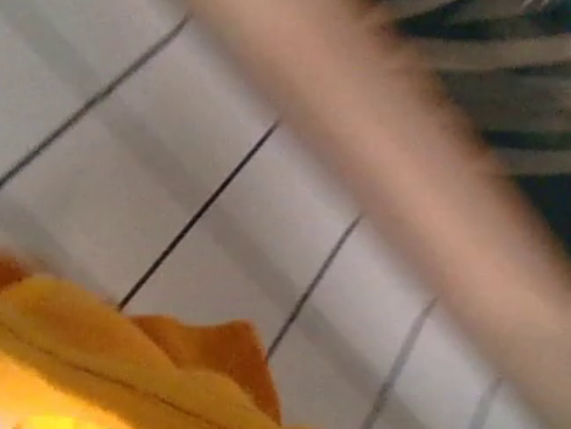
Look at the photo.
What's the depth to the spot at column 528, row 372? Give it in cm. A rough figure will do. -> The spot at column 528, row 372 sits about 61 cm away.
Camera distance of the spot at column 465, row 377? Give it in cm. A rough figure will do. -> Looks like 59 cm.
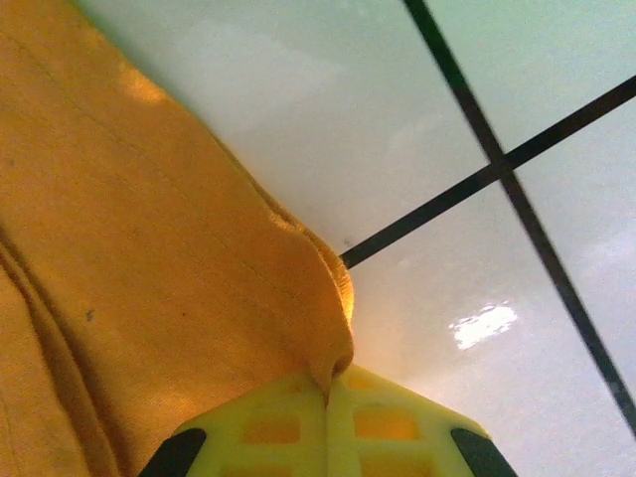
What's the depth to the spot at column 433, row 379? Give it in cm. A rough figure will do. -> The spot at column 433, row 379 sits about 10 cm away.
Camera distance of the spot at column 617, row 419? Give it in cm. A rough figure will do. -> Looks like 10 cm.
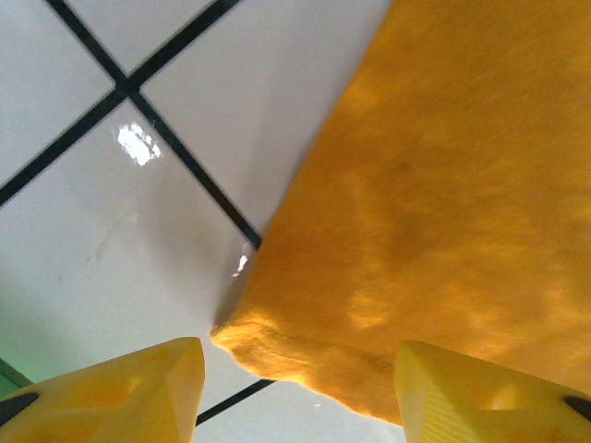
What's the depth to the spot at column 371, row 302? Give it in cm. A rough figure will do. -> The spot at column 371, row 302 sits about 12 cm away.
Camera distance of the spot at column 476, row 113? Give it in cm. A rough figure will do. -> Looks like 9 cm.
